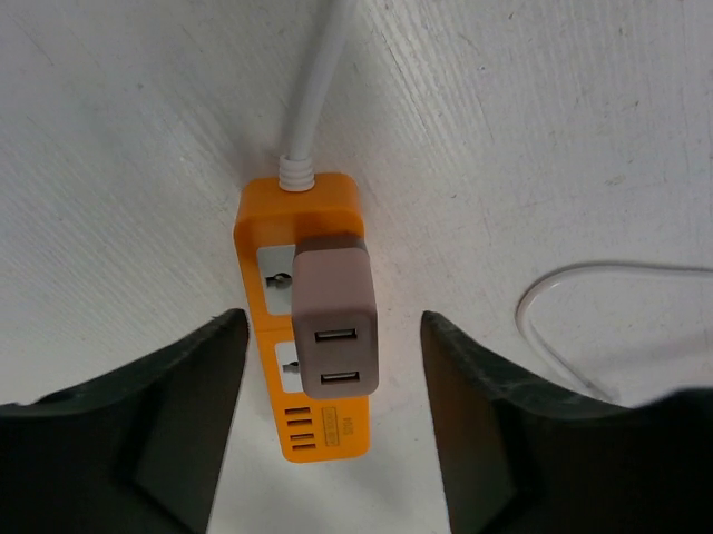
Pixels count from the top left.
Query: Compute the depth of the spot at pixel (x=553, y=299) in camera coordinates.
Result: 231 millimetres
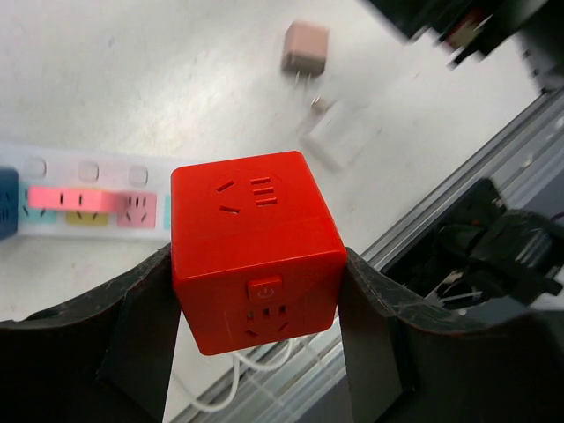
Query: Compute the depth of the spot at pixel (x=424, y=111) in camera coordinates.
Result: 423 millimetres
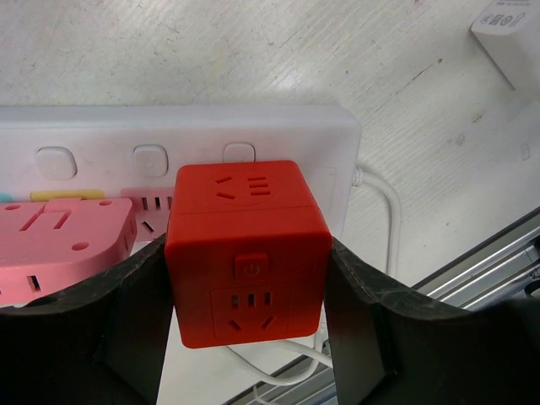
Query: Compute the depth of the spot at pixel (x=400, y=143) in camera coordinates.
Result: 204 millimetres
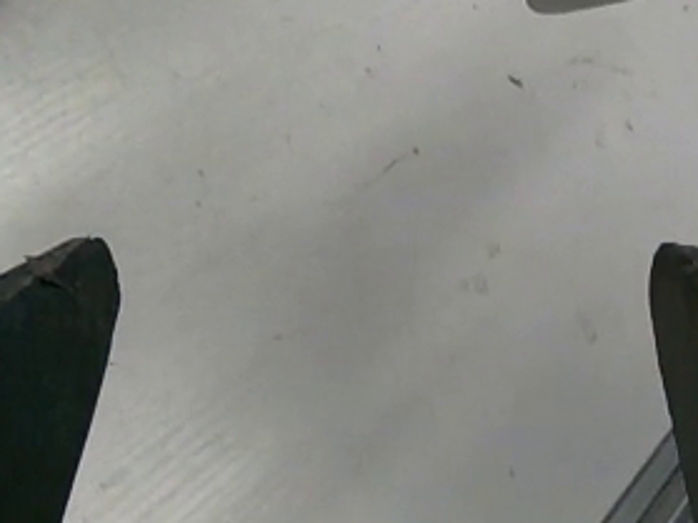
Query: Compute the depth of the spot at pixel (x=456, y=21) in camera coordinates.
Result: 387 millimetres
